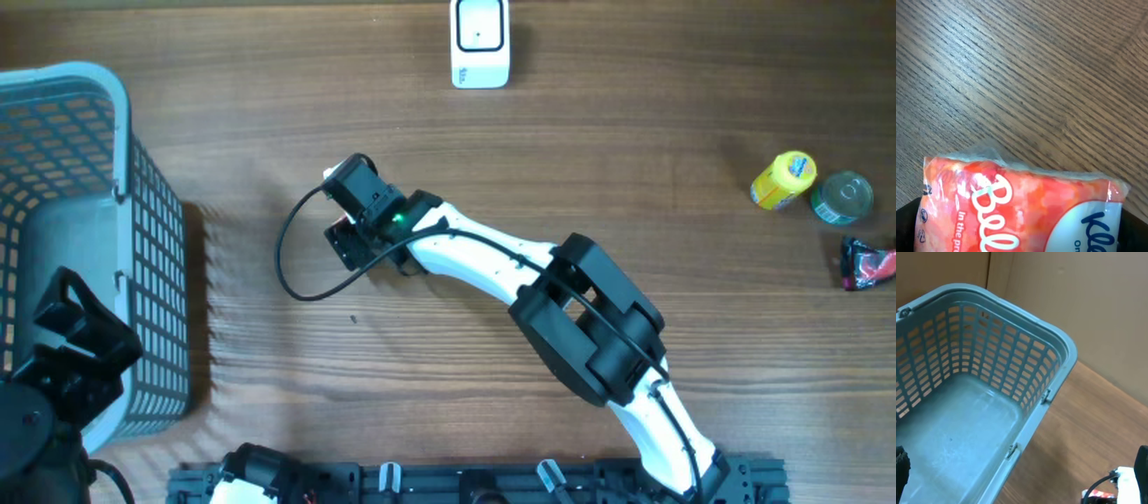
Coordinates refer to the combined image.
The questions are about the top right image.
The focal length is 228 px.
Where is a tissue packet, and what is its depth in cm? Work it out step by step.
Pixel: (1022, 209)
Endpoints: (920, 203), (1122, 203)
Apparent span = 1122 - 920 = 202 px
Real span ≈ 6.6 cm
Depth = focal length * real span / apparent span = 228 * 6.6 / 202 = 7.4 cm
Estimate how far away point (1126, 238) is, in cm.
7.1
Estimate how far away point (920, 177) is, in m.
0.111
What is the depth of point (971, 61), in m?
0.115
